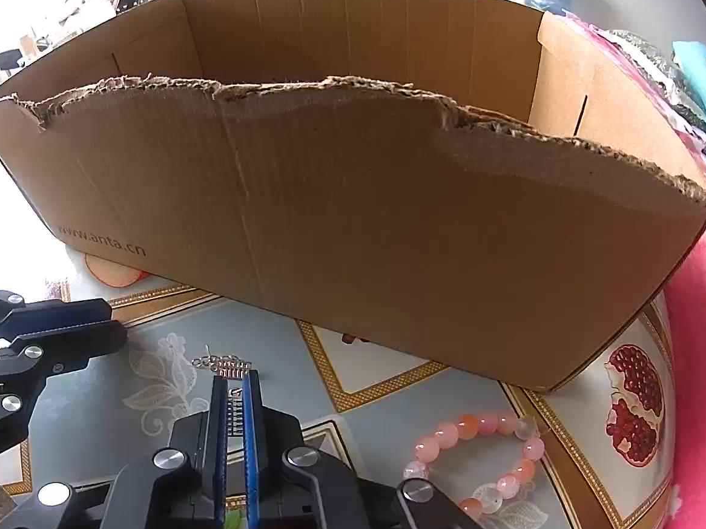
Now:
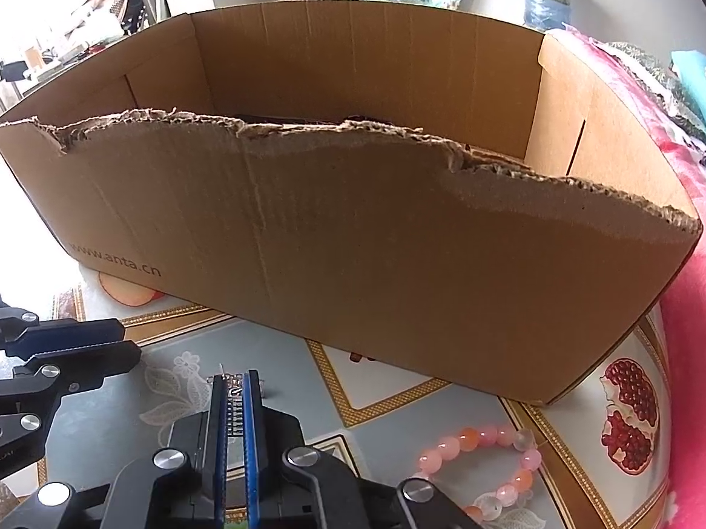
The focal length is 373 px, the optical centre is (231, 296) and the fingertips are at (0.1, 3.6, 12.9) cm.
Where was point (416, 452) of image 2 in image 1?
[412, 439]
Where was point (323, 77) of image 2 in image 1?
[315, 54]
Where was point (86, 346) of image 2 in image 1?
[70, 326]
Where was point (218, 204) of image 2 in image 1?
[200, 177]
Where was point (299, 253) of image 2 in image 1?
[289, 230]
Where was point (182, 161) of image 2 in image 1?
[160, 130]
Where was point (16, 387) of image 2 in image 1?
[0, 368]
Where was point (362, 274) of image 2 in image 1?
[358, 253]
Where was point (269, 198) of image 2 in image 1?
[251, 166]
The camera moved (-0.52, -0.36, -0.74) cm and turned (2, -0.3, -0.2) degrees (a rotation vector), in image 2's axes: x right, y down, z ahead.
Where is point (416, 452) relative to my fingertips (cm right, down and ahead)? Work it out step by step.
Match in image 1: (412, 439)
Lens distortion: too large to triangulate
Depth ≈ 12.8 cm
Right of the camera ≈ 7.5 cm
Down from the camera ≈ 6.3 cm
From the fingertips = (right, down, depth) − fingertips = (7.5, 6.3, 12.8) − (0.1, 3.6, 12.9) = (7.4, 2.7, -0.1) cm
Is that point where the fingertips would close? no
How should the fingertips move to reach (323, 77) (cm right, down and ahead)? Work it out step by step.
Match in image 1: (315, 54)
Lens distortion: too large to triangulate
Depth ≈ 26.3 cm
Right of the camera ≈ 7.6 cm
Down from the camera ≈ -18.1 cm
From the fingertips = (right, down, depth) − fingertips = (7.6, -18.1, 26.3) − (0.1, 3.6, 12.9) = (7.5, -21.7, 13.4) cm
Is that point where the fingertips would close? no
